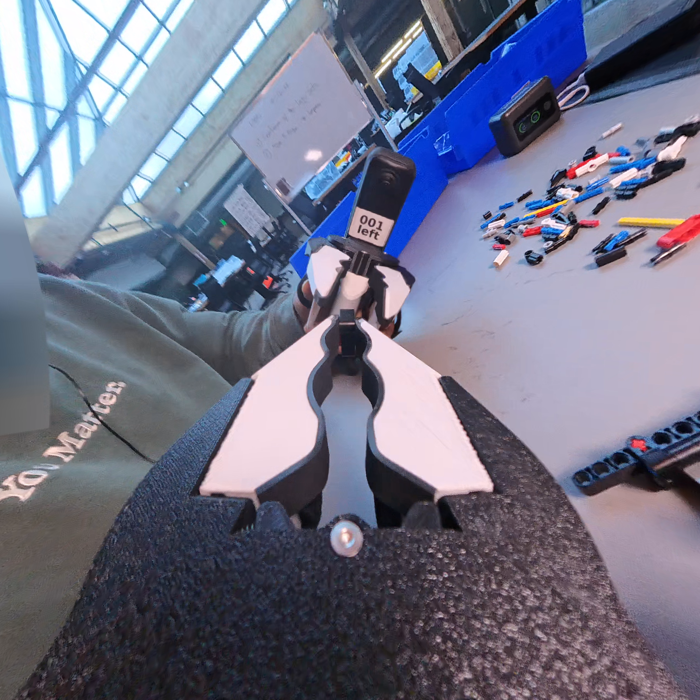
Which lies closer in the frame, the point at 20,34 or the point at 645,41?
the point at 645,41

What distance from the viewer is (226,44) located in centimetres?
413.2

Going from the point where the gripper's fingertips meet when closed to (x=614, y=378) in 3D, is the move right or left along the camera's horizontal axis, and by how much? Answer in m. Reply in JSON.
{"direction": "right", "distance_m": 0.136}

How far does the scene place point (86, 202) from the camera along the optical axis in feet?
15.905

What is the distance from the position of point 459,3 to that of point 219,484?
741.3 cm

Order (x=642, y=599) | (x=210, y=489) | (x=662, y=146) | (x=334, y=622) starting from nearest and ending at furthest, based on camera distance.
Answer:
(x=334, y=622) < (x=210, y=489) < (x=642, y=599) < (x=662, y=146)

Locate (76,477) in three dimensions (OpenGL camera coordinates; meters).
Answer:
(-0.189, -0.088, -0.202)

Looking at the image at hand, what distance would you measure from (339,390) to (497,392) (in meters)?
0.175

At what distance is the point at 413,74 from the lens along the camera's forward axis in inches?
109.09

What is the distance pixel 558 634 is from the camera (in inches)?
1.63

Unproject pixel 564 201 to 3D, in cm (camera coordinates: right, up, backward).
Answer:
(20.0, 13.9, -27.5)

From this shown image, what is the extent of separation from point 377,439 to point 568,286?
0.212 meters

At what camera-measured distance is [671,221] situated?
18.4 cm

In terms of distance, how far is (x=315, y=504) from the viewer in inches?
9.10

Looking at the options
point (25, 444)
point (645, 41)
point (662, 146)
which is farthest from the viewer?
point (645, 41)

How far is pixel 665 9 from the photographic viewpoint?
14.00 inches

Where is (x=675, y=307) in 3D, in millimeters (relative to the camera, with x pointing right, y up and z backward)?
(170, 22, -154)

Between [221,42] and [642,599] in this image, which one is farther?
[221,42]

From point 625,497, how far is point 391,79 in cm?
647.0

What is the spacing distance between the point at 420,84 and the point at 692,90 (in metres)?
3.486

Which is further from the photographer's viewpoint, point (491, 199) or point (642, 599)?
point (491, 199)

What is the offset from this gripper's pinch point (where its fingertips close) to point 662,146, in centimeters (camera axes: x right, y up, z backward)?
(25.3, 15.1, -8.6)

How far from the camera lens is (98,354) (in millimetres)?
279

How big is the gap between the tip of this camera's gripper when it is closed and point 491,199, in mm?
359

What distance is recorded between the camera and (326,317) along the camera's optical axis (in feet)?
0.775

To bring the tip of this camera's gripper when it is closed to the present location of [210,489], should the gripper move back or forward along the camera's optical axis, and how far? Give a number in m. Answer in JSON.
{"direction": "back", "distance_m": 0.089}

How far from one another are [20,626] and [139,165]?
636.9 cm
